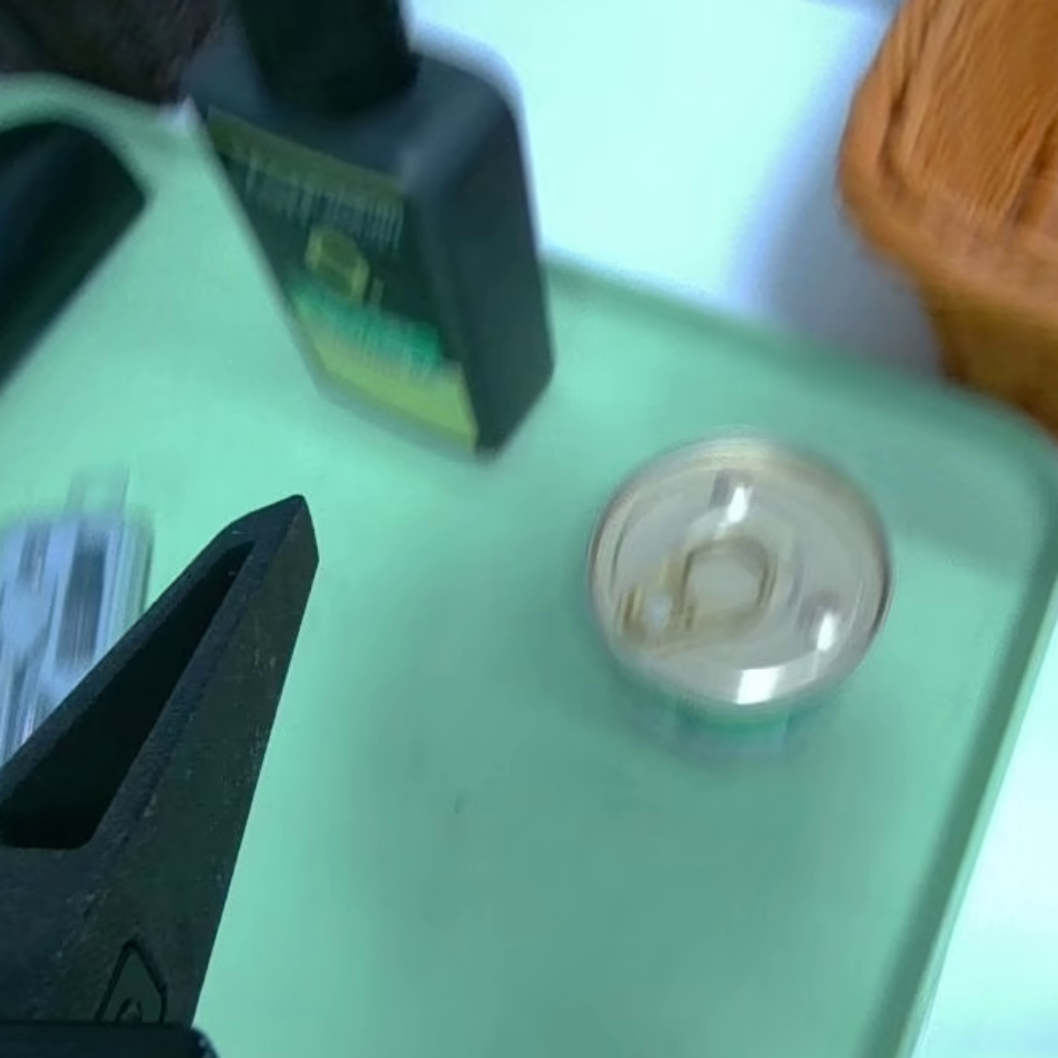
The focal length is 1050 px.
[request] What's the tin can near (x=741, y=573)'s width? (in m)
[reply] Maybe 0.067 meters.
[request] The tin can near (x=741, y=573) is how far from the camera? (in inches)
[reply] I'd estimate 9.2 inches.
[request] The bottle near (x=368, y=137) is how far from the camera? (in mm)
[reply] Close to 202 millimeters.
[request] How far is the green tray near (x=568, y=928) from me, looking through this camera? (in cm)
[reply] Roughly 23.1 centimeters from the viewpoint.
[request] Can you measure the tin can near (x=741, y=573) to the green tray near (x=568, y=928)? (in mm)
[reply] roughly 87 millimeters
